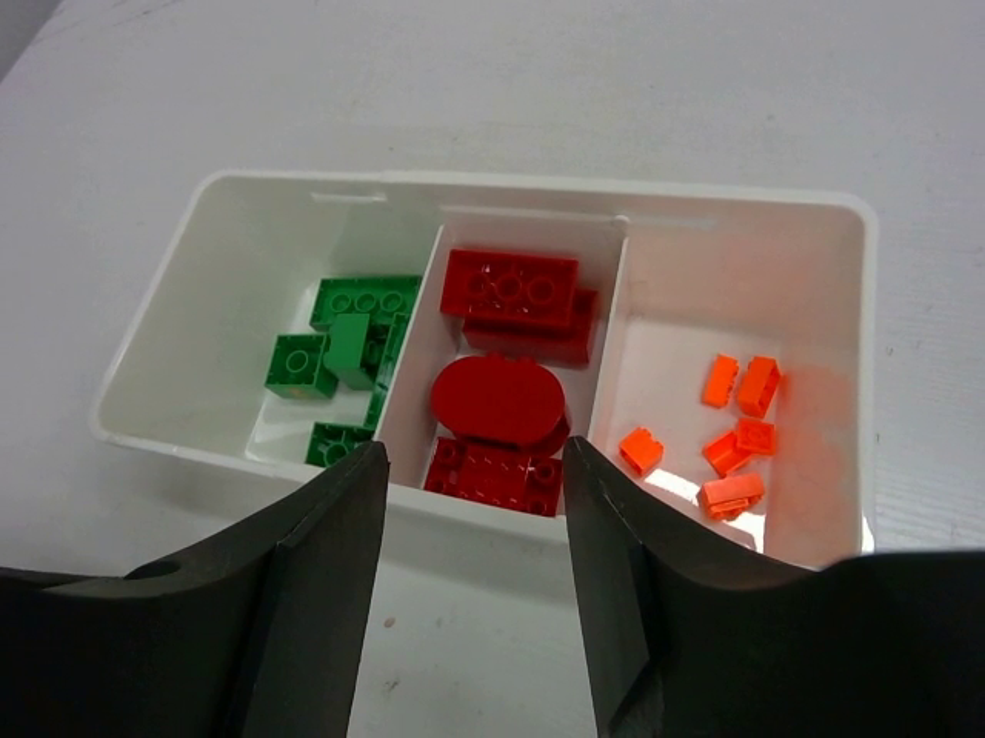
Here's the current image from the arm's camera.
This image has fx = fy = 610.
* **Euclidean distance to the white rectangular plastic tray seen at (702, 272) from fingertips (millimeters):** 170
